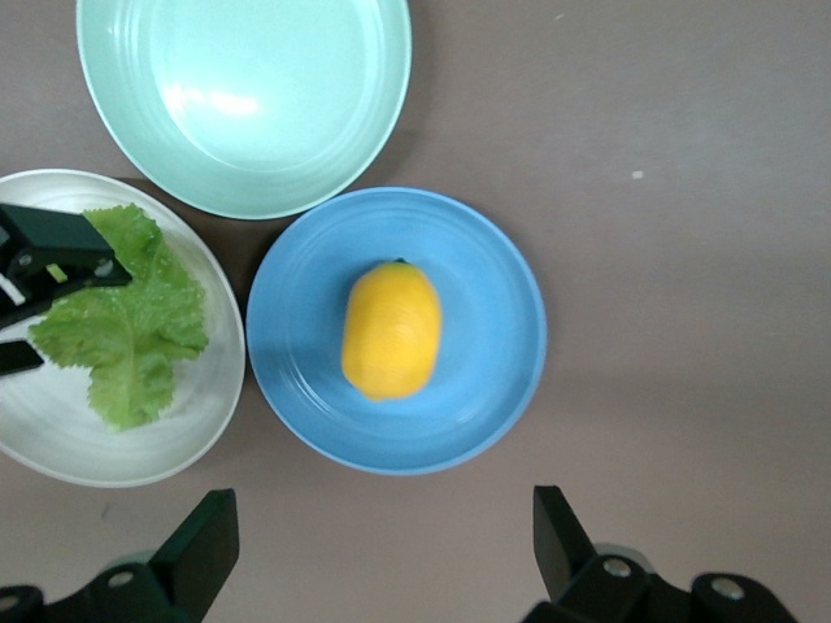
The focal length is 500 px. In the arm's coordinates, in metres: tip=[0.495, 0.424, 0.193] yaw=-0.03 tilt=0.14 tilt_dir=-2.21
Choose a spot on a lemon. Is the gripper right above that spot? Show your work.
Lemon: at (390, 329)
Where the gripper would land: (416, 362)
Error right in the picture: about -0.015 m
Error up in the picture: about 0.021 m
Picture right, in the arm's axes = (cos(yaw), sin(yaw)) = (cos(-0.03), sin(-0.03)) = (1.000, -0.030)
Picture up, in the arm's axes = (-sin(yaw), cos(yaw)) = (0.030, 1.000)
Move = error right * picture right + error up * picture up = -0.015 * (1.000, -0.030) + 0.021 * (0.030, 1.000) = (-0.014, 0.021) m
Goal = tip + move = (0.495, 0.424) + (-0.014, 0.021) = (0.481, 0.445) m
Distance to move = sqrt((-0.014)^2 + 0.021^2) = 0.025 m
Lined up (within 0.02 m)? 0.025 >= 0.02, so no
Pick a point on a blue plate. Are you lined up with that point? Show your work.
Blue plate: at (499, 326)
Where the gripper would land: (416, 362)
Error right in the picture: about 0.052 m
Error up in the picture: about 0.009 m
Picture right, in the arm's axes = (cos(yaw), sin(yaw)) = (cos(-0.03), sin(-0.03)) = (1.000, -0.030)
Picture up, in the arm's axes = (-sin(yaw), cos(yaw)) = (0.030, 1.000)
Move = error right * picture right + error up * picture up = 0.052 * (1.000, -0.030) + 0.009 * (0.030, 1.000) = (0.052, 0.007) m
Goal = tip + move = (0.495, 0.424) + (0.052, 0.007) = (0.547, 0.431) m
Distance to move = sqrt(0.052^2 + 0.007^2) = 0.052 m
Lined up (within 0.02 m)? 0.052 >= 0.02, so no
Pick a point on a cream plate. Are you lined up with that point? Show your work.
Cream plate: at (78, 448)
Where the gripper would land: (416, 362)
Error right in the picture: about -0.253 m
Error up in the picture: about -0.084 m
Picture right, in the arm's axes = (cos(yaw), sin(yaw)) = (cos(-0.03), sin(-0.03)) = (1.000, -0.030)
Picture up, in the arm's axes = (-sin(yaw), cos(yaw)) = (0.030, 1.000)
Move = error right * picture right + error up * picture up = -0.253 * (1.000, -0.030) + (-0.084) * (0.030, 1.000) = (-0.256, -0.076) m
Goal = tip + move = (0.495, 0.424) + (-0.256, -0.076) = (0.239, 0.348) m
Distance to move = sqrt((-0.256)^2 + (-0.076)^2) = 0.267 m
Lined up (within 0.02 m)? 0.267 >= 0.02, so no
